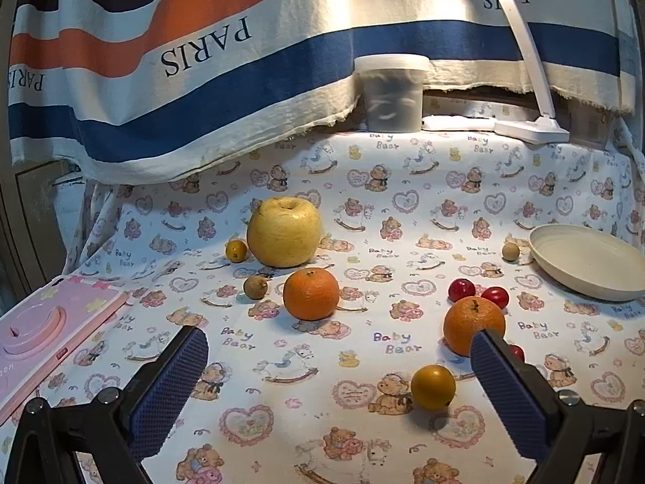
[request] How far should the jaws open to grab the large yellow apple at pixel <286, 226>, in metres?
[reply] 0.087 m
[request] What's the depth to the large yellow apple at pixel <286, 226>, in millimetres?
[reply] 336 mm
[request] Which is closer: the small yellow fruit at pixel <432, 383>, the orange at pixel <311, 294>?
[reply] the small yellow fruit
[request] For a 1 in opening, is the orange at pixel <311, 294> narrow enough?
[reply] no
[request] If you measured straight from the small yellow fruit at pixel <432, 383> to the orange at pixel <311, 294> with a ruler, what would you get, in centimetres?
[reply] 12.6 cm
